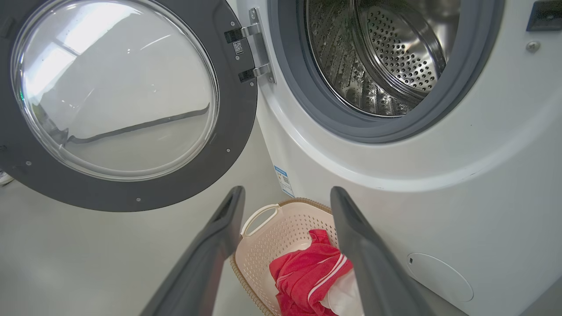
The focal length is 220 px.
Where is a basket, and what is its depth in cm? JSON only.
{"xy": [279, 237], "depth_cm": 50.2}
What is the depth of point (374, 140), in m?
0.316
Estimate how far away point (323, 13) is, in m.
0.447
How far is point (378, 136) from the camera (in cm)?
31.0
